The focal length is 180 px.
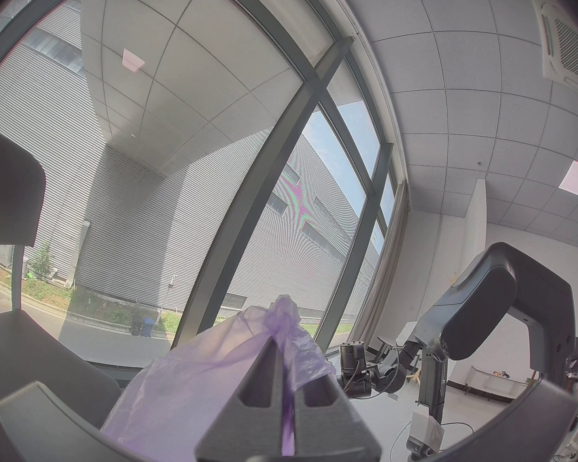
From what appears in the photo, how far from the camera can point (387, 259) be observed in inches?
96.50

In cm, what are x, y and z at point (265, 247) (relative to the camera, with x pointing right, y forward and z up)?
(-14.0, 106.6, -9.8)

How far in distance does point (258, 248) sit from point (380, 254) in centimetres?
220.0

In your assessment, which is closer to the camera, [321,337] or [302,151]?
[302,151]

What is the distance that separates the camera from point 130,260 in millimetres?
563

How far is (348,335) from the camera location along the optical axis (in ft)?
7.350

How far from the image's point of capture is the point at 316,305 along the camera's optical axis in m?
1.620

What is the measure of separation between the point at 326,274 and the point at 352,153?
1.154 meters

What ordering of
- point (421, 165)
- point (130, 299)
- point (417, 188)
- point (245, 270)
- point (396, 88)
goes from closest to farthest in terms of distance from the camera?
point (130, 299) < point (245, 270) < point (396, 88) < point (421, 165) < point (417, 188)

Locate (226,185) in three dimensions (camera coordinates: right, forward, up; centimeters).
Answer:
(-29.7, 83.3, 21.9)

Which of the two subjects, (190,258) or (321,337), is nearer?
(190,258)

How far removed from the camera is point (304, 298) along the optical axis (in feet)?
4.752

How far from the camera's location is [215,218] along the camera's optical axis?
82.1 cm

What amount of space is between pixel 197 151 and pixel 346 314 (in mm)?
2347

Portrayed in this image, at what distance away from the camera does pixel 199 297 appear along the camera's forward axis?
0.727 m

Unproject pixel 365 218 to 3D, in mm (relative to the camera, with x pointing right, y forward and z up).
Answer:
(886, 2037, 156)

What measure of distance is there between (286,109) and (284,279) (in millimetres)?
1098

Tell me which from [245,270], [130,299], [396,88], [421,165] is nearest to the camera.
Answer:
[130,299]

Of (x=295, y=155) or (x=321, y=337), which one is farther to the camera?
(x=321, y=337)

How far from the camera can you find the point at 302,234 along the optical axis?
129.7 cm

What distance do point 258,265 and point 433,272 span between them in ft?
11.111

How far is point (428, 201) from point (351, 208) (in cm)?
228.1

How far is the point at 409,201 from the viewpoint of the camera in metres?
3.160
